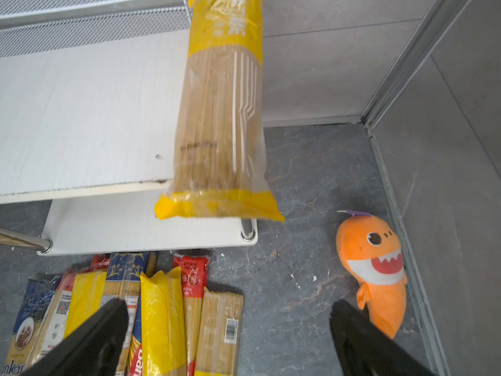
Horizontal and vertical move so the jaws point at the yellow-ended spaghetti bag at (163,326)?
Go 11.6 cm to the left and 29.9 cm down.

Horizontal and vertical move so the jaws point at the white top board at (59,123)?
Go 17.9 cm to the left and 4.4 cm up.

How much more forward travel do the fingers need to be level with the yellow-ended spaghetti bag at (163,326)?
Around 17.8 cm to go.

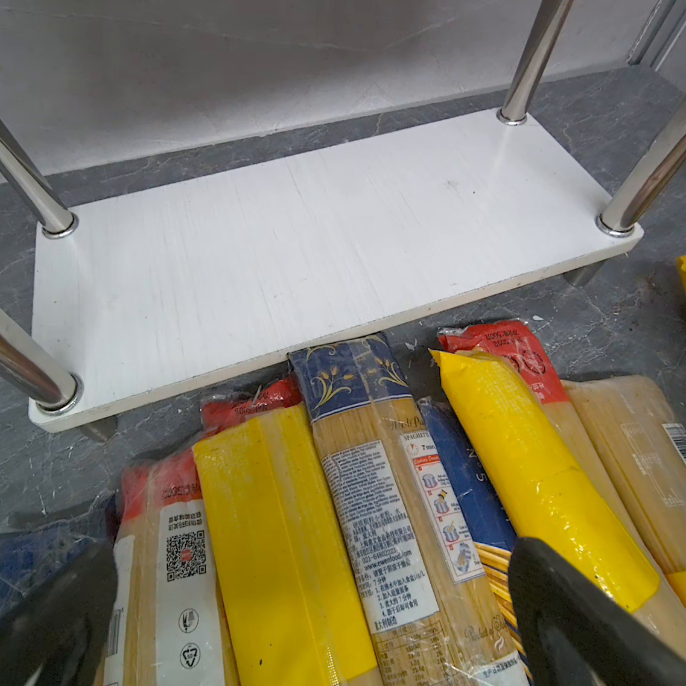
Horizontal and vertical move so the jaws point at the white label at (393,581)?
Go 4.4 cm to the right and 11.5 cm down.

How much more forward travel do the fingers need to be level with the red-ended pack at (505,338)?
Around 23.1 cm to go.

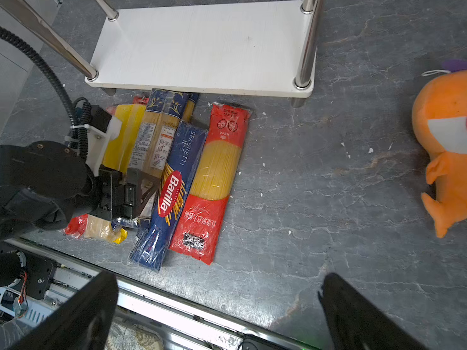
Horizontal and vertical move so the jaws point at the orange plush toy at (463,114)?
Go 34.2 cm to the right and 0.8 cm up.

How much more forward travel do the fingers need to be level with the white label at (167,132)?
Around 33.3 cm to go.

